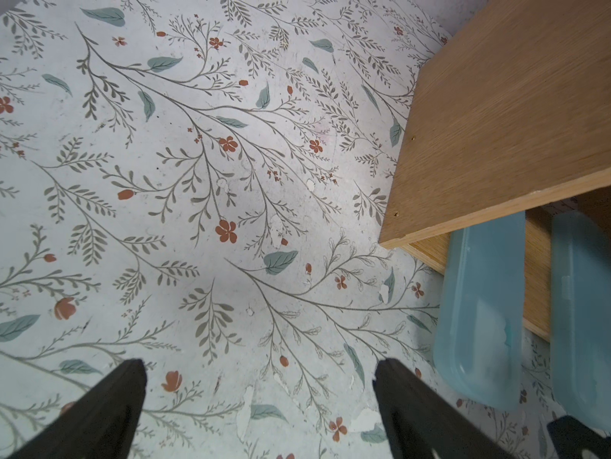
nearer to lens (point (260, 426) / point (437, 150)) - point (260, 426)
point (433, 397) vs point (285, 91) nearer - point (433, 397)
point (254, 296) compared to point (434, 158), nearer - point (254, 296)
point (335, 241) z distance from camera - 24.4 cm
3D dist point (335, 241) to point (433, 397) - 16.9 cm
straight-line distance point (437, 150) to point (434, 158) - 0.9 cm
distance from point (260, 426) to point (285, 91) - 27.9 cm
